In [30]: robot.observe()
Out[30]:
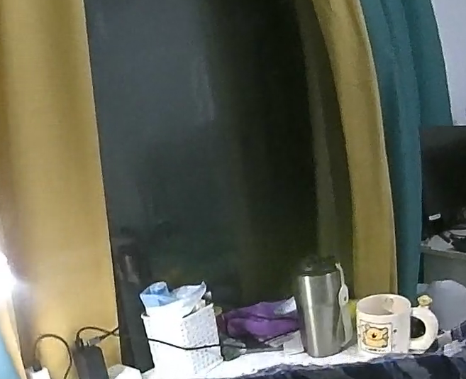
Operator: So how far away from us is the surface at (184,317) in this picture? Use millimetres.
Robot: 680
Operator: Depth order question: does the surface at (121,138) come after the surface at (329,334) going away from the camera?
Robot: yep
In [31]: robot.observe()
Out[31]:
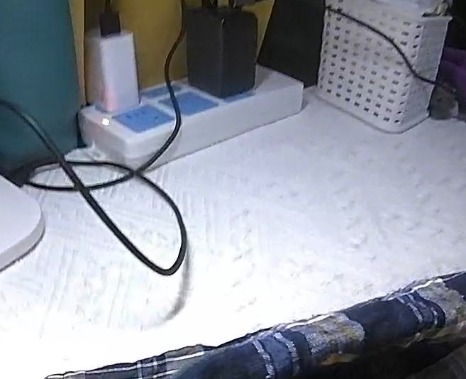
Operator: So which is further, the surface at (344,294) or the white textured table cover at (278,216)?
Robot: white textured table cover at (278,216)
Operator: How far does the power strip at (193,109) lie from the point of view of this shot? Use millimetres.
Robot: 318
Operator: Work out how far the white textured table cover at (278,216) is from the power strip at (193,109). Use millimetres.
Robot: 104
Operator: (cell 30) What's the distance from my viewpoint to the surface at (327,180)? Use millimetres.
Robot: 1070
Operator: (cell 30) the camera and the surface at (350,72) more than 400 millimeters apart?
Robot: yep
